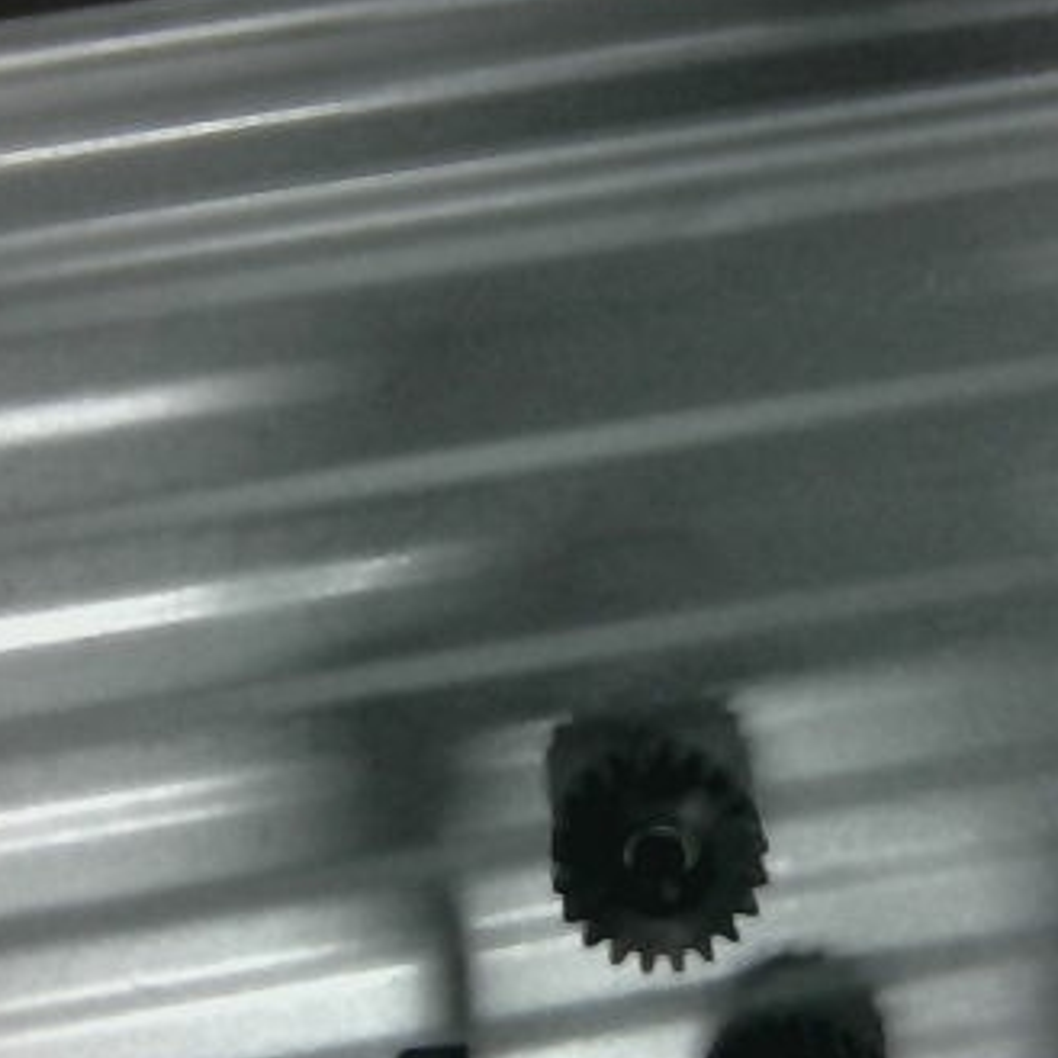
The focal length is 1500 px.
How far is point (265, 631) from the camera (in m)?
0.152
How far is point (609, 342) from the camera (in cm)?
15.0
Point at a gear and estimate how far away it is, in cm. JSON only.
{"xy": [654, 837], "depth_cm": 14.9}
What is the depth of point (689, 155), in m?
0.148
